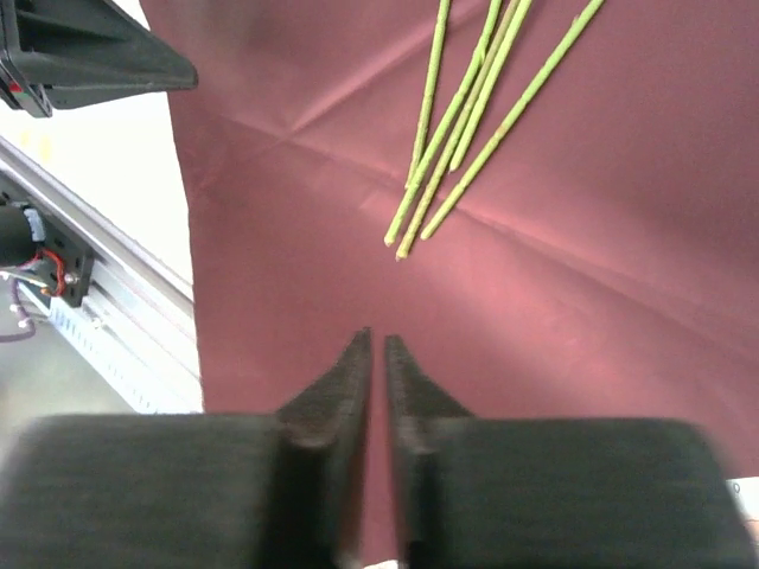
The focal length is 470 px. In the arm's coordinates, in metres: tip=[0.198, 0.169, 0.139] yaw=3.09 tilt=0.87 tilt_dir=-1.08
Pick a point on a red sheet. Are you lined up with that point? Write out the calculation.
Red sheet: at (586, 283)
Going straight down, the gripper lands at: (501, 288)
Error right in the picture: about 0.044 m
Error up in the picture: about 0.006 m
Picture right, in the arm's axes = (cos(yaw), sin(yaw)) = (cos(3.09), sin(3.09)) = (-0.999, 0.052)
Picture up, in the arm's axes = (-sin(yaw), cos(yaw)) = (-0.052, -0.999)
Move = error right * picture right + error up * picture up = 0.044 * (-0.999, 0.052) + 0.006 * (-0.052, -0.999) = (-0.044, -0.004) m
Goal = tip + move = (0.198, 0.169) + (-0.044, -0.004) = (0.154, 0.165) m
Length of the move = sqrt((-0.044)^2 + (-0.004)^2) = 0.044 m
Lined up (within 0.02 m)? 0.044 >= 0.02, so no
